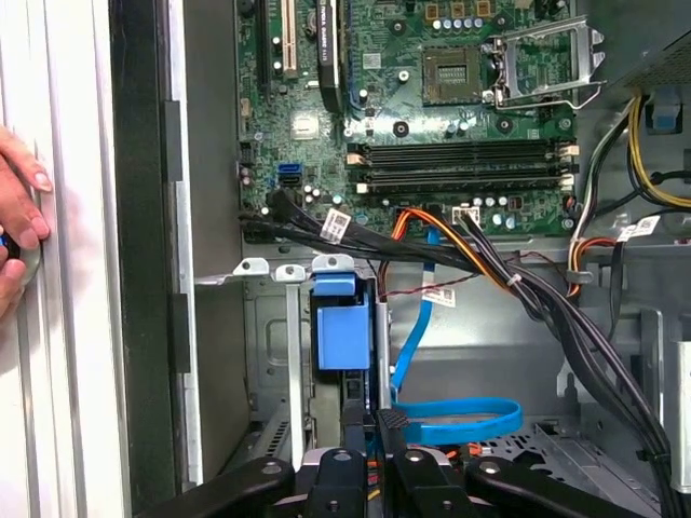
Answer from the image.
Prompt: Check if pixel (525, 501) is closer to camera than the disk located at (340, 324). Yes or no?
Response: Yes.

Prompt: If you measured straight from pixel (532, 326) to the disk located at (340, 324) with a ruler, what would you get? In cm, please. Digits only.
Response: 21

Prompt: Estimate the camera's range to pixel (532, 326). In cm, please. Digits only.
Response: 33

